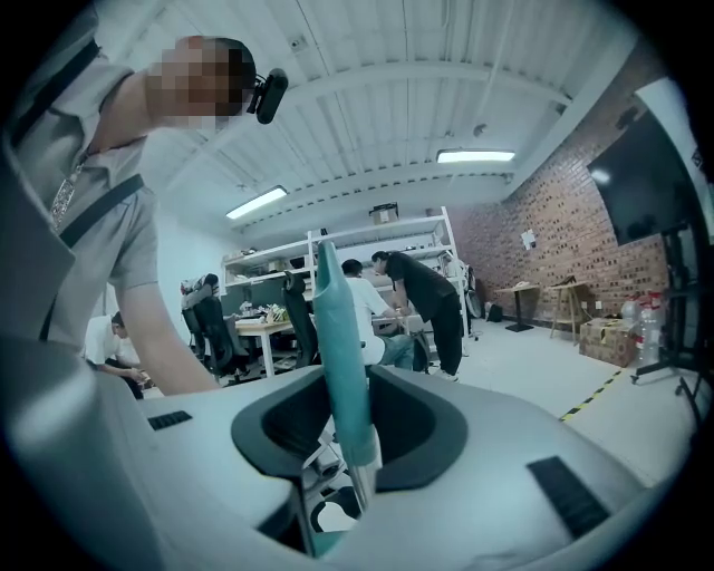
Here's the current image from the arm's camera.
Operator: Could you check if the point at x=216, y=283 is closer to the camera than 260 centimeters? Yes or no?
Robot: Yes
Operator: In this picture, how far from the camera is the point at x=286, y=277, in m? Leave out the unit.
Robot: 1.21
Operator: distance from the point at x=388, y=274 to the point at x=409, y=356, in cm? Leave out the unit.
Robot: 76
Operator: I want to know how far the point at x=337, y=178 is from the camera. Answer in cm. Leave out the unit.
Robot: 258
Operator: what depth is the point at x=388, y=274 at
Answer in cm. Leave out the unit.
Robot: 160
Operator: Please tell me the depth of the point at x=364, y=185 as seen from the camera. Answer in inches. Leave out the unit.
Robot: 102
